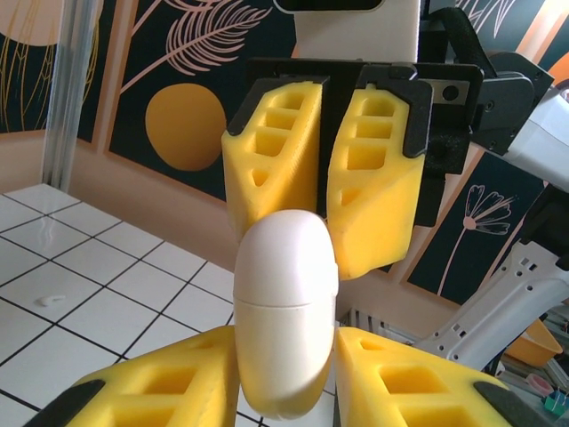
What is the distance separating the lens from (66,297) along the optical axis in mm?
508

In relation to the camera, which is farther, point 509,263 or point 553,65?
point 553,65

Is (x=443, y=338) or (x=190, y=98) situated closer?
(x=443, y=338)

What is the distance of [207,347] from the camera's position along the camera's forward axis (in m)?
0.079

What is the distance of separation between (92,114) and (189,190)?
26.2cm

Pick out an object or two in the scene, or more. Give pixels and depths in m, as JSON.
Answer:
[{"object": "painted wall", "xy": [178, 116], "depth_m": 0.717}, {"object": "case", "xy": [284, 320], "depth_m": 0.069}]

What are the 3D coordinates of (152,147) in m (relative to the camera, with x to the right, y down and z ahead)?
(-0.277, -0.145, 0.747)

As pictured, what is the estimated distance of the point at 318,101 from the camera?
0.122 m

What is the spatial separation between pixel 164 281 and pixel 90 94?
0.433 metres

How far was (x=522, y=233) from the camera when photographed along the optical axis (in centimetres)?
39.4

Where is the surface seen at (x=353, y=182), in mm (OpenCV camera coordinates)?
(19, -9, 94)

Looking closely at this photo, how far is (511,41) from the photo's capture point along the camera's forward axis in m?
0.577

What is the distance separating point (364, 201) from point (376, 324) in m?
0.735

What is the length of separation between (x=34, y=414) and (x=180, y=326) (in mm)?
212

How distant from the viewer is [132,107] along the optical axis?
727mm

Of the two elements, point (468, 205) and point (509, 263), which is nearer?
point (509, 263)

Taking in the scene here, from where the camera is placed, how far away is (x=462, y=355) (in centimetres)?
39.4

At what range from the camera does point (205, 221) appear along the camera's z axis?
2.548ft
